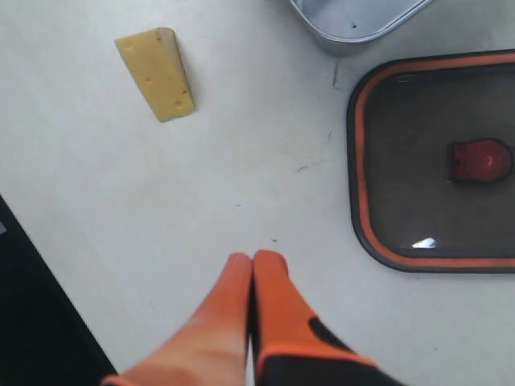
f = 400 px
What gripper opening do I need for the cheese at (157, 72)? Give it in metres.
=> 0.039 m
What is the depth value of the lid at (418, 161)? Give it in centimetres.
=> 29.4 cm
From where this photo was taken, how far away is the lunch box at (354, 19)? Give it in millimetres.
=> 306 mm
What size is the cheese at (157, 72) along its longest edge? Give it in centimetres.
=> 6.9 cm
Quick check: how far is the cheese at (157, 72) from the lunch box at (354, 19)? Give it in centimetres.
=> 15.6 cm
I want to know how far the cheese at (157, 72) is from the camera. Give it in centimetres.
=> 30.1 cm
